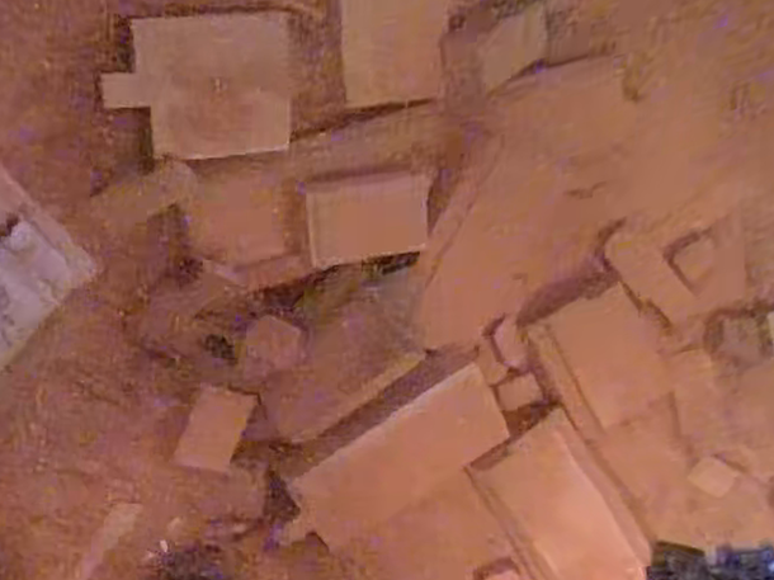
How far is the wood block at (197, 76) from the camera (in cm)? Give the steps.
Edges: (99, 83), (295, 83)
Real size ~ 17.6 cm
Apparent size = 295 - 99 = 196 px
Focal length ~ 920 px
Depth = focal length * real size / apparent size = 920 * 17.6 / 196 = 82.6 cm
